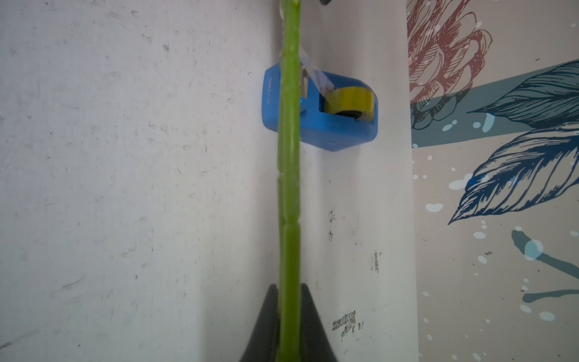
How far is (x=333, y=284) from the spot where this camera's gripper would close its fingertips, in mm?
165

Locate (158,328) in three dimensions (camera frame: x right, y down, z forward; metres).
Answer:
(-0.083, 0.090, 0.130)

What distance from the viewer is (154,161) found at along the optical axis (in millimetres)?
131

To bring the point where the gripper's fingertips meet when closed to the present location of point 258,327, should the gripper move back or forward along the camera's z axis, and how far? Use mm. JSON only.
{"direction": "back", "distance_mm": 27}

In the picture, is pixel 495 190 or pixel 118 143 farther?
pixel 495 190

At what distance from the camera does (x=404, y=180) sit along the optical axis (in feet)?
1.200

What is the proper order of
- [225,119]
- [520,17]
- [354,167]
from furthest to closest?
1. [520,17]
2. [354,167]
3. [225,119]

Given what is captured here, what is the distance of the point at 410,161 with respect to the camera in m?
0.387

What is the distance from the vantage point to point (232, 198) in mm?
164

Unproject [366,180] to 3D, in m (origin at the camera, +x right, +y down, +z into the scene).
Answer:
(0.113, 0.002, 0.289)

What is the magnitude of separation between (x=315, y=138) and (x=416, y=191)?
12.94 inches

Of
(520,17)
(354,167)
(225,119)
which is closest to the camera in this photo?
(225,119)

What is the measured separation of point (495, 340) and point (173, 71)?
0.567m

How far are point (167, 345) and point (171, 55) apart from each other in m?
0.180

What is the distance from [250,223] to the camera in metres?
0.173

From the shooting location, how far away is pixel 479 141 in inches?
13.82

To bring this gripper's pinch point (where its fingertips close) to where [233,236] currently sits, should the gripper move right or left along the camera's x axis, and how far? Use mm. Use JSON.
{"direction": "left", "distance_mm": 44}

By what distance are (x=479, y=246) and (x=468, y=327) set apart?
0.138m

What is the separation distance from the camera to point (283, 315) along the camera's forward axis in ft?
0.223

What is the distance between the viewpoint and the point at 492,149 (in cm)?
33.9

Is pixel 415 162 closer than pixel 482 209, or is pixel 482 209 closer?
pixel 482 209

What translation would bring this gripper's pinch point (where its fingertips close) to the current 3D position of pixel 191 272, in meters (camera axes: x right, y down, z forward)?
(-0.068, 0.011, 0.048)

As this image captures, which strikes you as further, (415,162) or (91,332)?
(415,162)

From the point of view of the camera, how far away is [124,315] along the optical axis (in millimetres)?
120

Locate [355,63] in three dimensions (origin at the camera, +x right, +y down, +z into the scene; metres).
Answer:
(0.092, -0.147, 0.278)

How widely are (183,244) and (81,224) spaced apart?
0.054 meters

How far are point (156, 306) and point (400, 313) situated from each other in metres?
0.377
